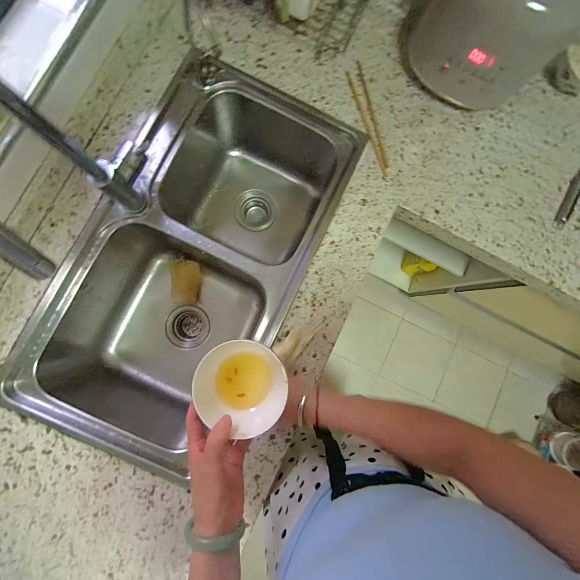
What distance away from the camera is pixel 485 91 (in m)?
0.542

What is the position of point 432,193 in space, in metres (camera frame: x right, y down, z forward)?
(0.294, -0.200, 0.570)

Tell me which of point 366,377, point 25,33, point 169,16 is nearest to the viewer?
point 25,33

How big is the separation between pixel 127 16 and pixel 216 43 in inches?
6.13

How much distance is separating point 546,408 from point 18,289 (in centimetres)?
203.3

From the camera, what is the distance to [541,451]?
1.277 m

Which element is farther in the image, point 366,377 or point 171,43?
point 366,377

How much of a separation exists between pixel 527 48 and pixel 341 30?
346 millimetres

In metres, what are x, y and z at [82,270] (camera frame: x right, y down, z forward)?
(-0.382, -0.036, 0.509)

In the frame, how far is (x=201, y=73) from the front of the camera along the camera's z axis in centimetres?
51.0

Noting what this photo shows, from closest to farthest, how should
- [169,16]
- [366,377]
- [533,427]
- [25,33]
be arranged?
[25,33] < [169,16] < [366,377] < [533,427]

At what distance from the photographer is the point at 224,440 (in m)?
0.318

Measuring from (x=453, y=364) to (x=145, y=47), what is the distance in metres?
1.554

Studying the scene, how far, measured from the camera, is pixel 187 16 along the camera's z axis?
0.546m

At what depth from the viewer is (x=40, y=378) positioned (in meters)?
0.495

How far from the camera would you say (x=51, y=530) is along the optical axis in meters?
0.463

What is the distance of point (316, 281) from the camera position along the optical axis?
53.3 cm

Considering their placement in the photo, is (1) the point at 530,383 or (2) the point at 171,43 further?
(1) the point at 530,383

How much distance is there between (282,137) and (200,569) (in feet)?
2.673

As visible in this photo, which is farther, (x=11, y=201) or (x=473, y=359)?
(x=473, y=359)

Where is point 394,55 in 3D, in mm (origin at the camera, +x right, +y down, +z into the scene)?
(222, -499, 587)

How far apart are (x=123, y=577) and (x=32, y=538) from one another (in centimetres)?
16.4

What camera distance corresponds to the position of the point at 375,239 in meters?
0.549
